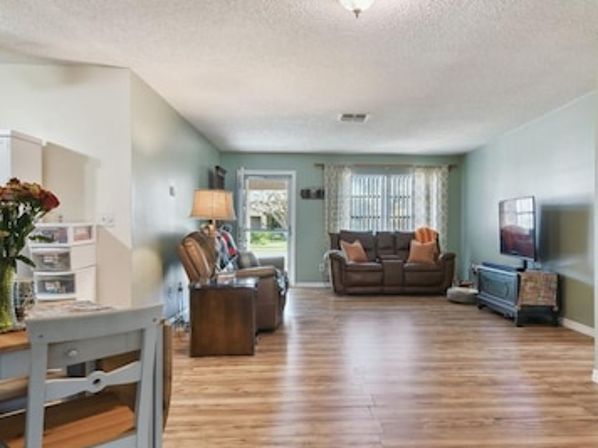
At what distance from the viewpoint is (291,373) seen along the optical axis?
315cm

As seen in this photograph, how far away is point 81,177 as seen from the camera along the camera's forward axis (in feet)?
12.5

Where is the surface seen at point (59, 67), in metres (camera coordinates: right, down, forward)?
(-1.96, -1.28, 3.77)

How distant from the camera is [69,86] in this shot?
12.4 ft

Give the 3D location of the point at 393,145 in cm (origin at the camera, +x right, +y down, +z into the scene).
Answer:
(152, -123, 668)

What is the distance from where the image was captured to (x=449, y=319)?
4.89 m

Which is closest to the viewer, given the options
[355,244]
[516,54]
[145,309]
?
[145,309]

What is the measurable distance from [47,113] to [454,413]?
3.85 meters

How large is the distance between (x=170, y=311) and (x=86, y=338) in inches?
148

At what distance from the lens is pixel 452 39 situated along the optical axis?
290 centimetres

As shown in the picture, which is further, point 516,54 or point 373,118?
point 373,118

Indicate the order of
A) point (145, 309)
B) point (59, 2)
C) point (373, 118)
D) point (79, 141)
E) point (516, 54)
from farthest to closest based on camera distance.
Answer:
point (373, 118), point (79, 141), point (516, 54), point (59, 2), point (145, 309)

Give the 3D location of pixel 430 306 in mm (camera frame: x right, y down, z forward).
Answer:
(1825, 1132, 5718)

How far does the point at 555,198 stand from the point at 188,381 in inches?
170

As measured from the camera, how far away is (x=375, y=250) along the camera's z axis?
7144mm

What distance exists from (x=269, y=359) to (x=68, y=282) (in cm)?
165

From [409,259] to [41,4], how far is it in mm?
5649

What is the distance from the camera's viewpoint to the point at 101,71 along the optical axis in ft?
12.3

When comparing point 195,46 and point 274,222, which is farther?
point 274,222

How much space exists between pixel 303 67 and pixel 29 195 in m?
2.50

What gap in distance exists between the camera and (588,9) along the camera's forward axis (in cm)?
245

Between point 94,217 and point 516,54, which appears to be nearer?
point 516,54

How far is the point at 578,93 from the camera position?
4040 millimetres
